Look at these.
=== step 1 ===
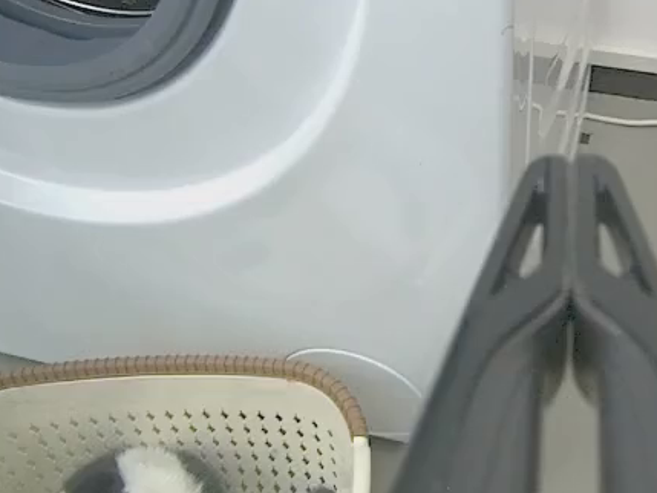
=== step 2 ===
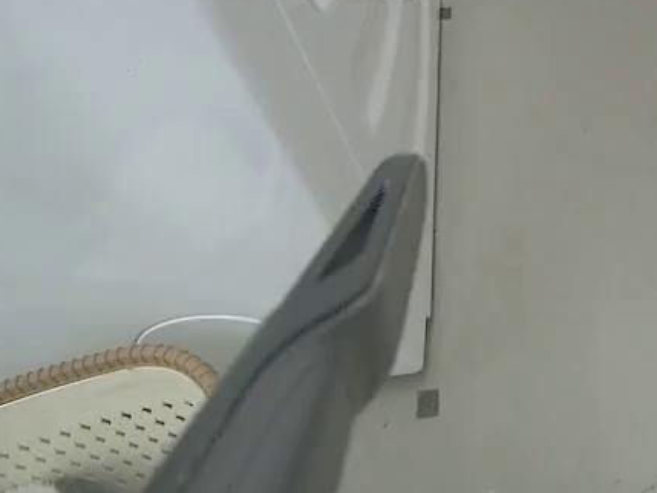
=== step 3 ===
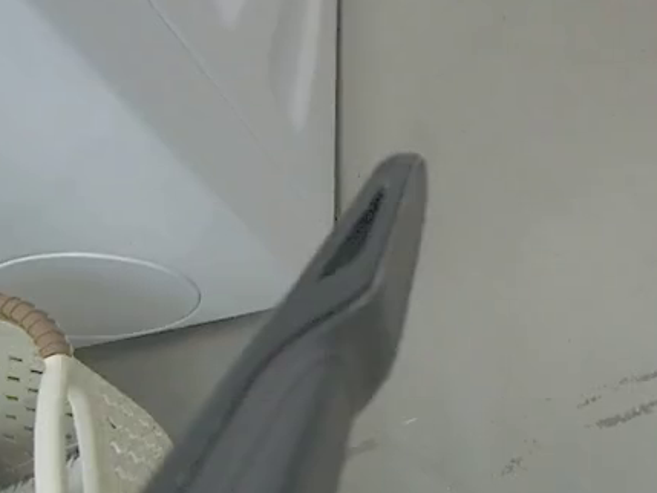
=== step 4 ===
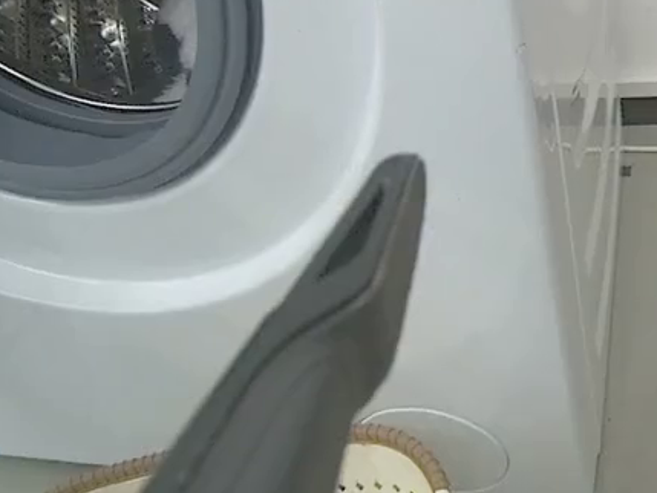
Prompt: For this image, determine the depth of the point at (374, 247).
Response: Its depth is about 3.6 inches.

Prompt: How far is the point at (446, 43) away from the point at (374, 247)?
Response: Approximately 10.3 inches.

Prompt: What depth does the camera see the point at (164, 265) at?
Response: Close to 21.7 inches.

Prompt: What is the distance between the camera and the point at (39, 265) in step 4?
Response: 23.6 inches or so.

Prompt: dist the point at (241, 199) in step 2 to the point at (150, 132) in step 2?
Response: Around 2.2 inches.

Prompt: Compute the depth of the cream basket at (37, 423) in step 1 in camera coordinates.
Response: 23.9 inches from the camera.

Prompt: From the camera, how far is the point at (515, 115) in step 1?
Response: The point at (515, 115) in step 1 sits about 14.3 inches away.

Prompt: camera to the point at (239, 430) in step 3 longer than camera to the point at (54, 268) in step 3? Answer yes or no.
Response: no

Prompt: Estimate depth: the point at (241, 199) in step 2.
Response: Estimated at 15.7 inches.

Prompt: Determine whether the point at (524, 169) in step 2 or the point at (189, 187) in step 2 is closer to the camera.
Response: The point at (189, 187) in step 2 is nearer the lens.

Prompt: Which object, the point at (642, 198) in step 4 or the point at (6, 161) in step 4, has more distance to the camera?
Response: That would be the point at (642, 198) in step 4.

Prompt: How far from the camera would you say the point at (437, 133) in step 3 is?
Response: Looks like 22.1 inches.

